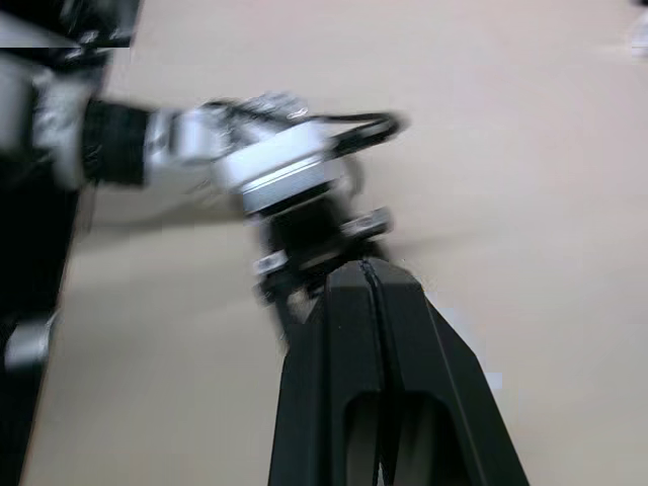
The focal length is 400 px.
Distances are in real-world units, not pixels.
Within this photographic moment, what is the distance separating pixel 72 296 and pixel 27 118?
0.376 feet

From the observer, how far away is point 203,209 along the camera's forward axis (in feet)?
0.934

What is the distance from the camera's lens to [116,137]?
24.3 cm

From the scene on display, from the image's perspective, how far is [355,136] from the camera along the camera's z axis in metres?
0.185

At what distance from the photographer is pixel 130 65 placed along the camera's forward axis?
391 mm

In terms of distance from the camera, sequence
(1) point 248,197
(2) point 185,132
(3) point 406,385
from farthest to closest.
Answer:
(2) point 185,132 → (1) point 248,197 → (3) point 406,385

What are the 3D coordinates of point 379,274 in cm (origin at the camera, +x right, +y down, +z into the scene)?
(1.0, 0.6, 7.8)

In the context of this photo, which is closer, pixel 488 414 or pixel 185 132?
pixel 488 414

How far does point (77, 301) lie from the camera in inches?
9.75

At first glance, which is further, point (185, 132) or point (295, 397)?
point (185, 132)

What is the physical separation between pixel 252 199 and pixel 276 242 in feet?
0.120

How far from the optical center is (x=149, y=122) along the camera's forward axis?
25.1 centimetres

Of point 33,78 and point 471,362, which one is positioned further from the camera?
point 33,78

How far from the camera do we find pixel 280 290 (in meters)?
0.212

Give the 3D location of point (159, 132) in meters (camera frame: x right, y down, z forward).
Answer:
(-0.107, -0.072, 0.251)

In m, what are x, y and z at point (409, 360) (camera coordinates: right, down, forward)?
(0.013, 0.018, 0.061)

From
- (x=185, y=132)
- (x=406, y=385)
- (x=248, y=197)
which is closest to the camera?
(x=406, y=385)

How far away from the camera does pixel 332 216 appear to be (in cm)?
19.7

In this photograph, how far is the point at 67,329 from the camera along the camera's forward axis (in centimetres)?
23.7

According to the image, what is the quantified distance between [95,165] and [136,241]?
56mm

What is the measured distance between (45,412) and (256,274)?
135mm

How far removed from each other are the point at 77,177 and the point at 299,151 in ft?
0.529
